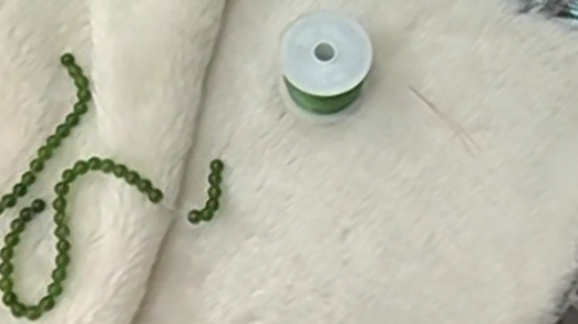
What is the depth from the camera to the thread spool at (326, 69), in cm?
49.1
